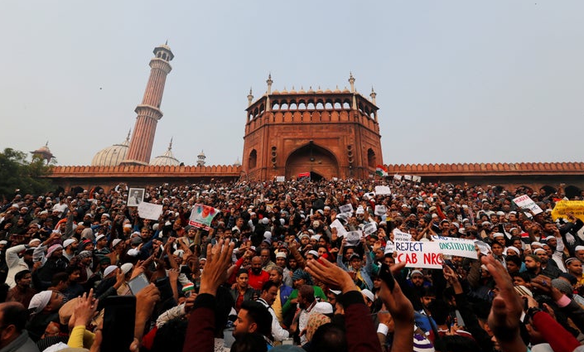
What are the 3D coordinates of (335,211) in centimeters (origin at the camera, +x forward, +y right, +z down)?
(976, 143, 116)

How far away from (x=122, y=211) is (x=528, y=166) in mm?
27314

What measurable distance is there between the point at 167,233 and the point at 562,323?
23.3 ft

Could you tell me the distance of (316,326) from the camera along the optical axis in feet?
6.89

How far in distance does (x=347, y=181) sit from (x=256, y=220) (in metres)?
12.1

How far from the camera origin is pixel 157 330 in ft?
6.74

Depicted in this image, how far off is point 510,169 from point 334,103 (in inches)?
577

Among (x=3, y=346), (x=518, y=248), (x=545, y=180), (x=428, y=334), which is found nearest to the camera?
(x=3, y=346)

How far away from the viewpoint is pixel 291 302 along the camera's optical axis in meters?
3.59

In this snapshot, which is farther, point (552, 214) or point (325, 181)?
point (325, 181)

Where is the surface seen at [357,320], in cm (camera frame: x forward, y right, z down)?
(147, 32, 71)

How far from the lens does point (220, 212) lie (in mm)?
9871

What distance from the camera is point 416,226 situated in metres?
8.33

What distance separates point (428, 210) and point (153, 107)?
4166 cm

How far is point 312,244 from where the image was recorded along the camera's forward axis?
5.68 metres

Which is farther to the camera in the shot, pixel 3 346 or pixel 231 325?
pixel 231 325

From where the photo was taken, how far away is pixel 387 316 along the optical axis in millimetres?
2624

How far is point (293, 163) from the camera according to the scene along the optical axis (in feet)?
80.4

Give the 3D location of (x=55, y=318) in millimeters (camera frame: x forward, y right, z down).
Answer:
(2957, -2354, 1420)

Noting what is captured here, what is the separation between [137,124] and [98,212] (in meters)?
36.3

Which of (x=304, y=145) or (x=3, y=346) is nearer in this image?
(x=3, y=346)

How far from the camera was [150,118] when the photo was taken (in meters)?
42.0

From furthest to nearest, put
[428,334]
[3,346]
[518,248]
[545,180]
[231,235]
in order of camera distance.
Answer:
[545,180]
[231,235]
[518,248]
[428,334]
[3,346]
